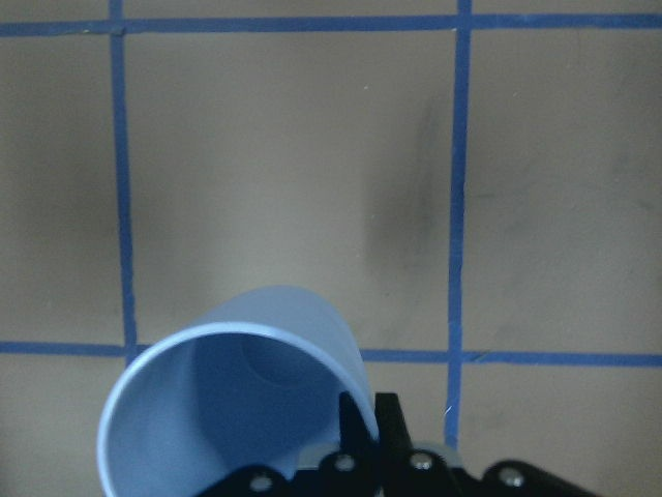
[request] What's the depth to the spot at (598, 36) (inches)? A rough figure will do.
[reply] 13 inches
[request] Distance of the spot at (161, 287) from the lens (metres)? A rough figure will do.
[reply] 0.36 metres
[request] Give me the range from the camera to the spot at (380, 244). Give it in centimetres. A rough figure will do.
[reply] 35 centimetres
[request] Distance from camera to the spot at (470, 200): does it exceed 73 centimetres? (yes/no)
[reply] No
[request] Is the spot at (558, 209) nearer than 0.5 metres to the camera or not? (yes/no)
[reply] Yes
